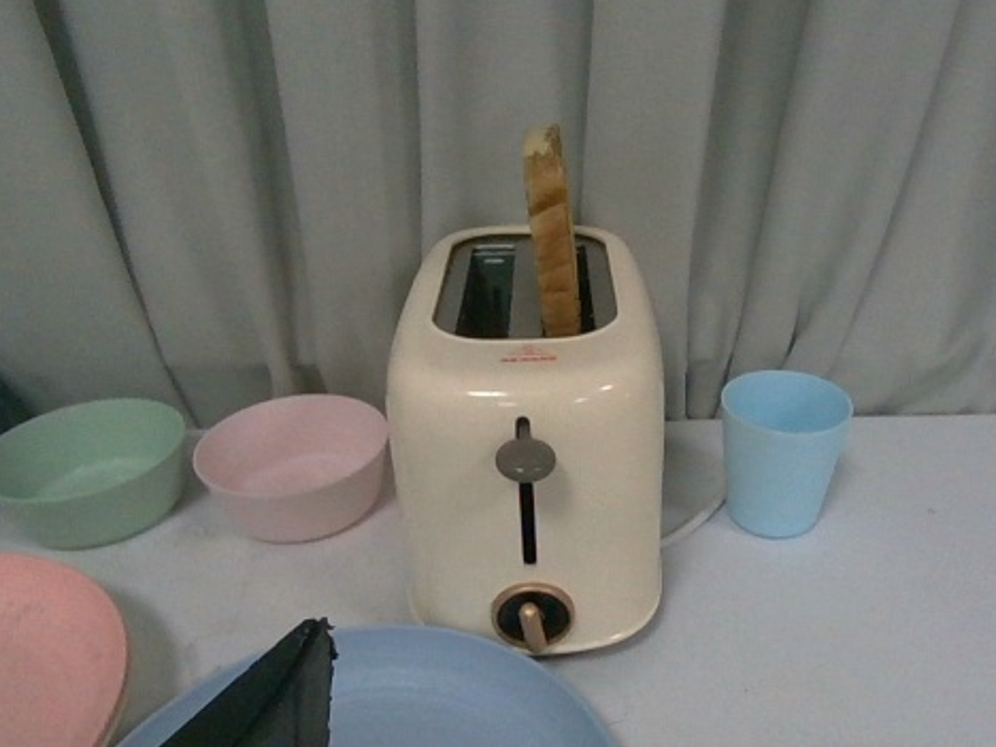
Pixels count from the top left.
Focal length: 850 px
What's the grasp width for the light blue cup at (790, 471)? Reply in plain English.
Looks like 6.4 cm.

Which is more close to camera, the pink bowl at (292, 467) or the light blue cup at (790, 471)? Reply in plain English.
The light blue cup.

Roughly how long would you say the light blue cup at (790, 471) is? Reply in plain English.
10.3 cm end to end.

